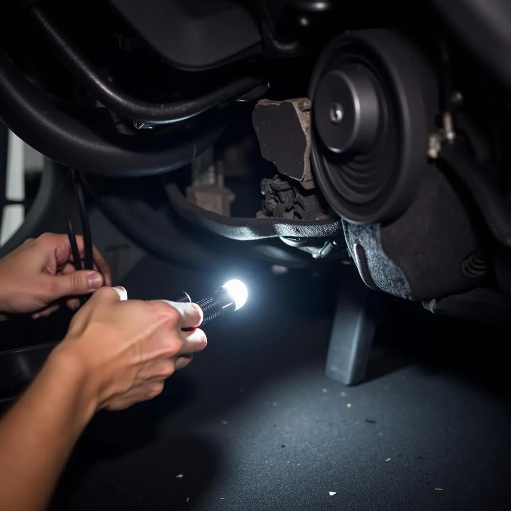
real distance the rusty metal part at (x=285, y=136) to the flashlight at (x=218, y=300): 238 mm
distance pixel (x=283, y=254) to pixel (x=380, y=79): 511 mm
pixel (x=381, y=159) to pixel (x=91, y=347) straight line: 377 mm
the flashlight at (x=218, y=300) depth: 1146 mm
